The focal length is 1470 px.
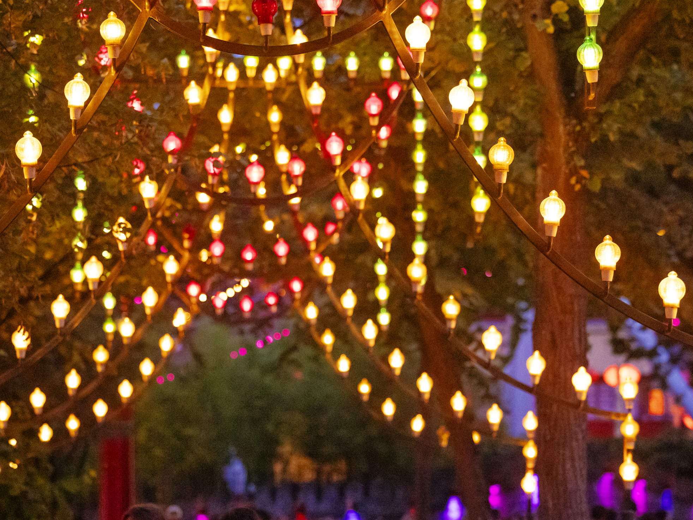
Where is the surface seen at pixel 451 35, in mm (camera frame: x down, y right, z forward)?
(-2544, 1187, 16796)

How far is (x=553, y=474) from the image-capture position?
601 inches

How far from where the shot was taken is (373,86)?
56.9 ft

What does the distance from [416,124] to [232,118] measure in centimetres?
379

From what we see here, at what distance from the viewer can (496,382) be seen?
119 feet

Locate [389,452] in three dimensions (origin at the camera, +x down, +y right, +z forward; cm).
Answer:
(647, 146, 4949)

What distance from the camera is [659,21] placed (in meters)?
14.5

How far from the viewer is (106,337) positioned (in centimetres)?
2154

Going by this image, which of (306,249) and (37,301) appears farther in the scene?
(306,249)

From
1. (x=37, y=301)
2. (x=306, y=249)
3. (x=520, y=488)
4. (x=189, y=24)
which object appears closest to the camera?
(x=189, y=24)

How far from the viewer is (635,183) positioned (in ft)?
71.8

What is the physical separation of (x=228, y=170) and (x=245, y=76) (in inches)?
49.2

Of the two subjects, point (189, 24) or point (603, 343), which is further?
point (603, 343)

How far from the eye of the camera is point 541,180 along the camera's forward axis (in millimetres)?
15255

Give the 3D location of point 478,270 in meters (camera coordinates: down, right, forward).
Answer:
(0.16, 2.03, 22.82)

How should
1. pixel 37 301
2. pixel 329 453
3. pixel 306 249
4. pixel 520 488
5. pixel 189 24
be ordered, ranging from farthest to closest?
pixel 329 453, pixel 520 488, pixel 306 249, pixel 37 301, pixel 189 24

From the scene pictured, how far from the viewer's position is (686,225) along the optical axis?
2098 centimetres

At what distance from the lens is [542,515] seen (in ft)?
50.2

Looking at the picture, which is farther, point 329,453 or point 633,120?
point 329,453

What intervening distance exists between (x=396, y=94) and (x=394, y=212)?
18.6ft

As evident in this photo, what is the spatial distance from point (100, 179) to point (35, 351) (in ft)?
5.81

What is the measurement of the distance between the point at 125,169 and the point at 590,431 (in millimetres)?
33215

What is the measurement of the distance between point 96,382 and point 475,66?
5.40 meters
